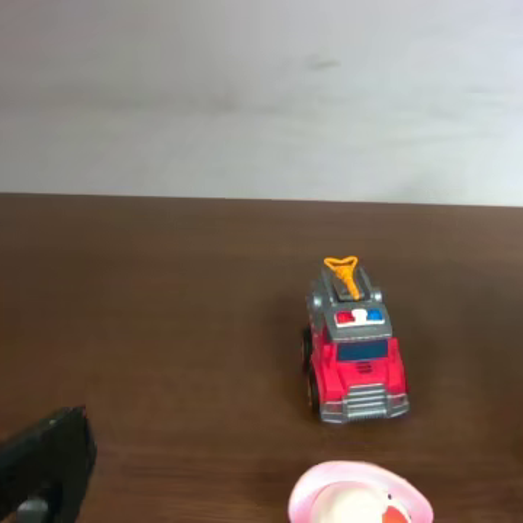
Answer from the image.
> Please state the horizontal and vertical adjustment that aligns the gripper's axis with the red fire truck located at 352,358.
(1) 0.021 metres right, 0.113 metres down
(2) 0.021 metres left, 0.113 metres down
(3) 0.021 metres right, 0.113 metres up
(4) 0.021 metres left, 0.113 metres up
1
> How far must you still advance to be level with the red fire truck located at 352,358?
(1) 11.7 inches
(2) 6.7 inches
2
